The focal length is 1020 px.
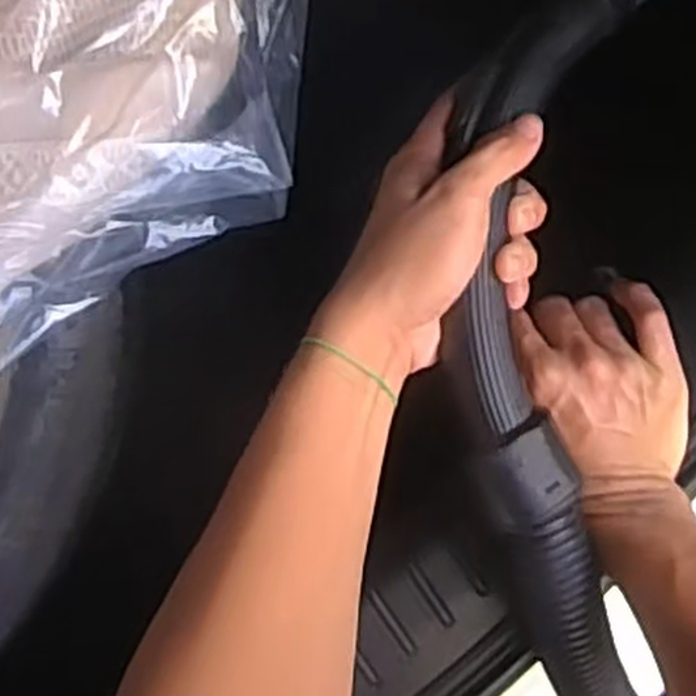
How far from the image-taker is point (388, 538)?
549 millimetres

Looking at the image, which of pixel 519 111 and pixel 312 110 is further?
pixel 312 110

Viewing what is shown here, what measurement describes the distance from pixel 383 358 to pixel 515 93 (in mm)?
140

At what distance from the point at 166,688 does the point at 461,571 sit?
21.2 centimetres

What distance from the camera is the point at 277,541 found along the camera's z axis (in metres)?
0.41

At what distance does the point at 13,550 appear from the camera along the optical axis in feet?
1.93

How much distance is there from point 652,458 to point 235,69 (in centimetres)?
29.5

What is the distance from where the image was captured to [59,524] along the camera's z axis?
0.59 m

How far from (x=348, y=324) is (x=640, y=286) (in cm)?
16.4

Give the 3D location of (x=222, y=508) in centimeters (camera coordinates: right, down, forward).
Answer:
(-5.0, 6.5, 42.2)

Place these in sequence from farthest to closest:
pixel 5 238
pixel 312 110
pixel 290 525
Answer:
pixel 312 110 > pixel 5 238 > pixel 290 525

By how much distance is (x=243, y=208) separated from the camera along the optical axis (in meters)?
0.55

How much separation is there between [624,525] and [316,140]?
17.54 inches

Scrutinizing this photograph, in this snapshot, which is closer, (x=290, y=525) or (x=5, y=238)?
(x=290, y=525)

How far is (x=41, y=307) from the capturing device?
1.814 feet

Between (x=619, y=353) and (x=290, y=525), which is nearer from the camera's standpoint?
(x=290, y=525)

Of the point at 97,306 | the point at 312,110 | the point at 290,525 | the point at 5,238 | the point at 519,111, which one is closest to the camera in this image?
the point at 290,525

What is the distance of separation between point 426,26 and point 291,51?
24.9 cm

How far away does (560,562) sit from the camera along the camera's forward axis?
477mm

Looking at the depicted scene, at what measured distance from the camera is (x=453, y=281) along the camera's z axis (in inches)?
17.44

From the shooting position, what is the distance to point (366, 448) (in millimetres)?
434

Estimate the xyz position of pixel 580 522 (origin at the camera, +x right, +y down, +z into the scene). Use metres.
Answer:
(0.109, 0.082, 0.473)

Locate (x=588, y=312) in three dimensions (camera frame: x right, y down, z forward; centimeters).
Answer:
(12.4, -1.8, 51.4)
